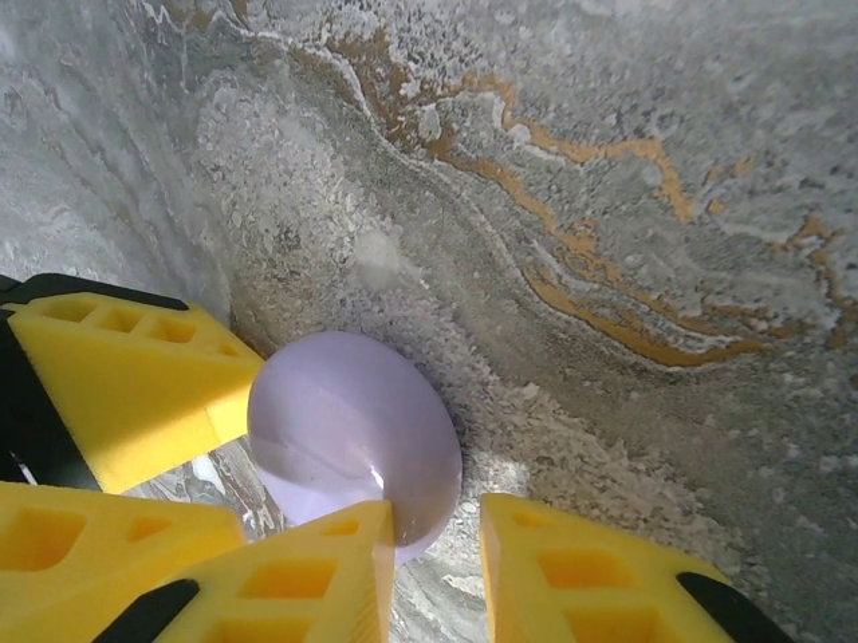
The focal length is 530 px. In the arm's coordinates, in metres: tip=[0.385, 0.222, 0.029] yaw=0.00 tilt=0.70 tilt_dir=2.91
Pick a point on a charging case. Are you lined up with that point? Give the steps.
Charging case: pixel (351, 434)
Where the gripper would land if lowered straight down: (436, 520)
Gap right in the image ≈ -0.013 m
Gap up in the image ≈ 0.016 m
Image right, in the arm's axes = (cos(yaw), sin(yaw)) = (cos(0.00), sin(0.00)) = (1.000, 0.000)
Image up, in the arm's axes = (-sin(yaw), cos(yaw)) = (0.000, 1.000)
Move = gap right × image right + gap up × image up = -0.013 × (1.000, 0.000) + 0.016 × (0.000, 1.000) = (-0.013, 0.016) m
Goal = tip + move = (0.385, 0.222) + (-0.013, 0.016) = (0.372, 0.238) m
Length of the move = √((-0.013)² + 0.016²) = 0.021 m
Lined up (within 0.02 m)? 0.021 ≥ 0.02, so no
